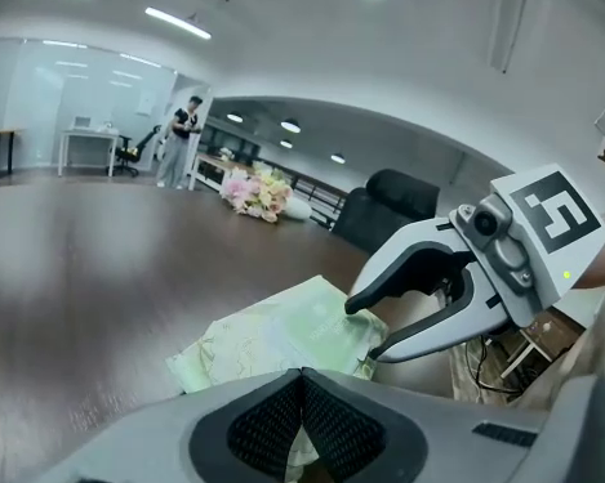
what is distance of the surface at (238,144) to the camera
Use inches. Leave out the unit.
180.6
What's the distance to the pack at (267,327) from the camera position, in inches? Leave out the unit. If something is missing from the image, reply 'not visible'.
4.7
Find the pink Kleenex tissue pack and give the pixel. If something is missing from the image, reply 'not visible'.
not visible
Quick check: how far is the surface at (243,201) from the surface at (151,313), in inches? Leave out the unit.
17.8
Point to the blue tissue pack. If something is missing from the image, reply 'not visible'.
not visible
